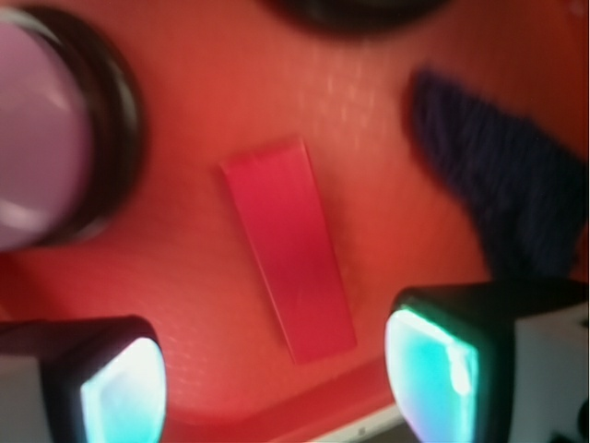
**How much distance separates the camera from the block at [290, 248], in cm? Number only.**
12.3

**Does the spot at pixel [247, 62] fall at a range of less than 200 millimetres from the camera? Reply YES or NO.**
YES

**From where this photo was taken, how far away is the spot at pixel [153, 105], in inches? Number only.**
4.3

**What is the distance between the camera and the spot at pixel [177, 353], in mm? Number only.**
141

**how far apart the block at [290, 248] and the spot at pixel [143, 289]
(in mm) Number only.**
67

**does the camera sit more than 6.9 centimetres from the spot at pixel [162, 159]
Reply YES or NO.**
YES

